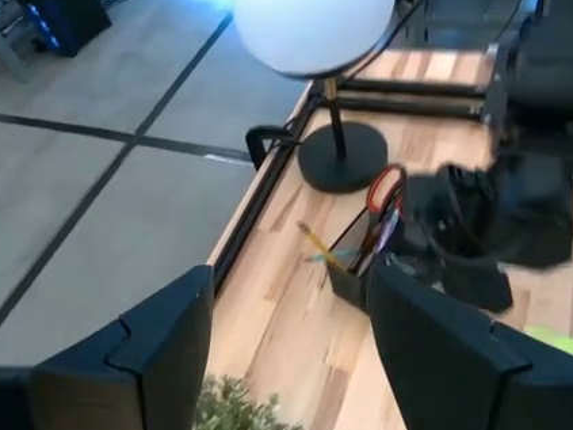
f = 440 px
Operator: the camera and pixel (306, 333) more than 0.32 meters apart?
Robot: Yes.
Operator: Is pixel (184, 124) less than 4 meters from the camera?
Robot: Yes.
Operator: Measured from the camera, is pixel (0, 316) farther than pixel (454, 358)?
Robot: Yes.
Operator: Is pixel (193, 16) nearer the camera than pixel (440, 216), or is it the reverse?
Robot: Pixel (440, 216).
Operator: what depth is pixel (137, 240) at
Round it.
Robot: ~1.9 meters.
